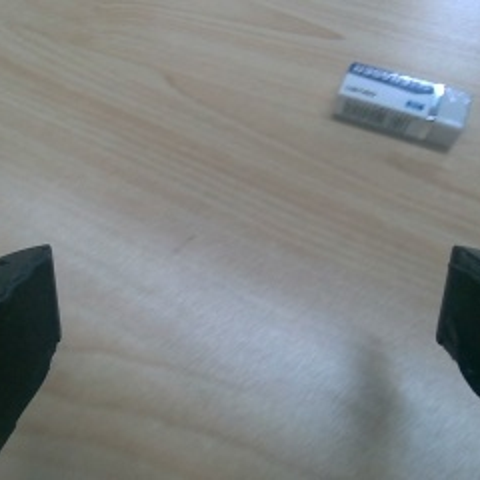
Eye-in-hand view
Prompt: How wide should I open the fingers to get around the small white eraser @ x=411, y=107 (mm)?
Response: Roughly 20 mm

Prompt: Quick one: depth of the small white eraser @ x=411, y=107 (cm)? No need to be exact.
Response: Roughly 15 cm

